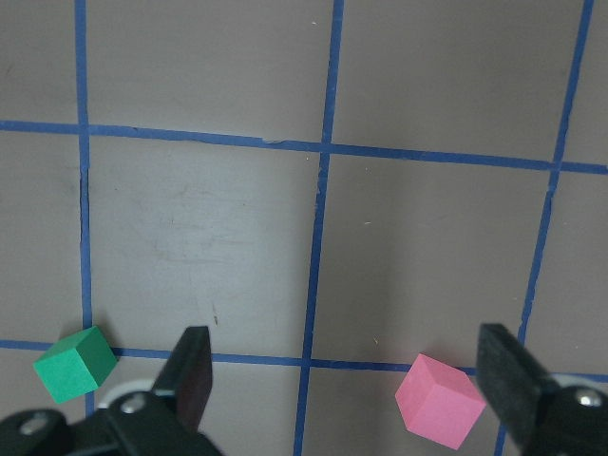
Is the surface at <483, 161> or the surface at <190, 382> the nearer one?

the surface at <190, 382>

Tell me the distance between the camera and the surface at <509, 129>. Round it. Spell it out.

forty-four centimetres

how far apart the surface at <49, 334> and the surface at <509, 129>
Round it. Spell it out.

fifty-three centimetres

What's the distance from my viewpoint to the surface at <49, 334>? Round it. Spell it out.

forty-seven centimetres

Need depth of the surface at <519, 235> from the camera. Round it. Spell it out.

forty-seven centimetres

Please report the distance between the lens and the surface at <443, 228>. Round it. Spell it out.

forty-six centimetres

